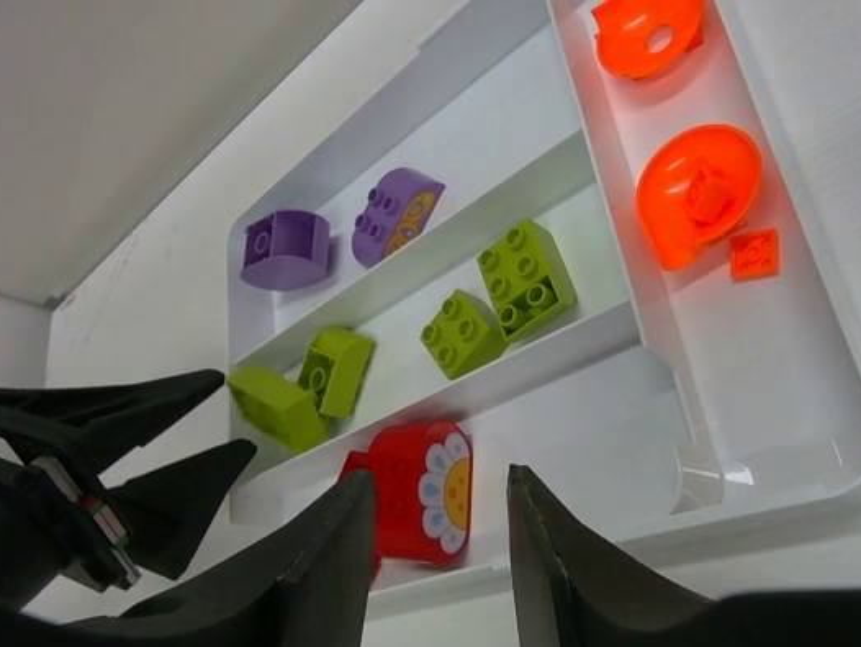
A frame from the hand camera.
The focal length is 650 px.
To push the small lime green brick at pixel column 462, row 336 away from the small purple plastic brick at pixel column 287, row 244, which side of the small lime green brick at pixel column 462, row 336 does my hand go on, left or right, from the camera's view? Left.
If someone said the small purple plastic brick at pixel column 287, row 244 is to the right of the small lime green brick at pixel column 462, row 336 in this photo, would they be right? No.
